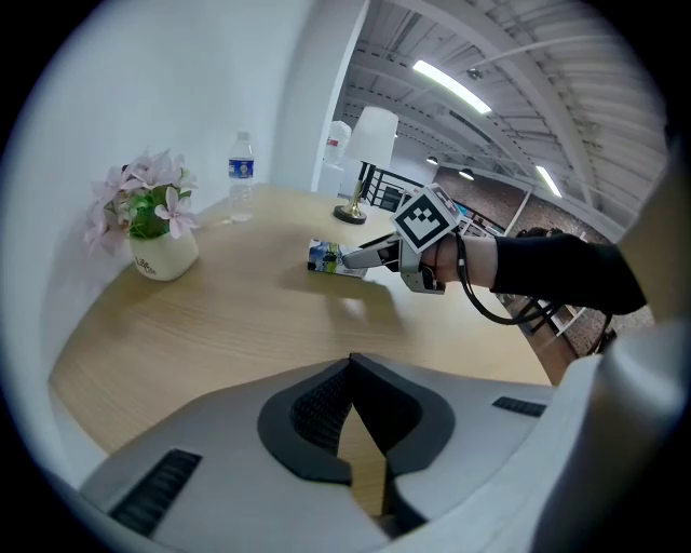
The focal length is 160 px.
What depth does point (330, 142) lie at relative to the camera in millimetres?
1410

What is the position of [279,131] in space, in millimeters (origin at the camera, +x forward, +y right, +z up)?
(760, -423, 856)

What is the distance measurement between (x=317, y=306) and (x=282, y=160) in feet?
3.592

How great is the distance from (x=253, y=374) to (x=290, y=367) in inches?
1.72

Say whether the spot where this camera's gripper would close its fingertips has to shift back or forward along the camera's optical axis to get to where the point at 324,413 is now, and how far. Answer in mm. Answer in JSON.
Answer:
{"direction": "back", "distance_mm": 44}

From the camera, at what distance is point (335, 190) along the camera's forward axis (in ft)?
5.584

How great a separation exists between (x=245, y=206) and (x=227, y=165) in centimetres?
26.8

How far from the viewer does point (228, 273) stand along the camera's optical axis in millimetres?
245

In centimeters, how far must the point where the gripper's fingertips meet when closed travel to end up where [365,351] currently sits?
11.5

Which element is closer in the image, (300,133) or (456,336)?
(456,336)

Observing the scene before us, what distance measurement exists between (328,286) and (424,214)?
19.5 cm

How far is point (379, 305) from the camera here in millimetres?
288

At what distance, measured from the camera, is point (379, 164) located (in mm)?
438

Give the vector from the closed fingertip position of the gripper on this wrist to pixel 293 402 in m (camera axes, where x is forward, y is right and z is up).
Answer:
(-0.059, -0.029, 0.003)

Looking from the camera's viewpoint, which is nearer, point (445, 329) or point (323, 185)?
point (445, 329)

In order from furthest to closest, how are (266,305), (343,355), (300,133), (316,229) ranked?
(300,133)
(316,229)
(266,305)
(343,355)

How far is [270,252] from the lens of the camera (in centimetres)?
32.3

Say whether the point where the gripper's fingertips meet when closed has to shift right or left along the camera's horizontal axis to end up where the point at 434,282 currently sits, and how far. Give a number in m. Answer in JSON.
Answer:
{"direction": "right", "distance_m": 0.128}

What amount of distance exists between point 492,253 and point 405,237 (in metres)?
0.137

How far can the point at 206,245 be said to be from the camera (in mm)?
280

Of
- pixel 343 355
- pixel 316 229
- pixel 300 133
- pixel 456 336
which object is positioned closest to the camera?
pixel 343 355

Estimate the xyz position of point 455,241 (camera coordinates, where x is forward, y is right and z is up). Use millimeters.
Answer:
(205, 151, 43)

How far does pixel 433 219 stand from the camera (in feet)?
0.606

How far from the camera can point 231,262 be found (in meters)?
0.267

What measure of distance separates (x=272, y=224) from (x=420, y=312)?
430mm

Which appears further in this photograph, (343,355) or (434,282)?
(434,282)

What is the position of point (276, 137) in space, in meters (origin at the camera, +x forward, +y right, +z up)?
(0.767, -0.431, 0.808)
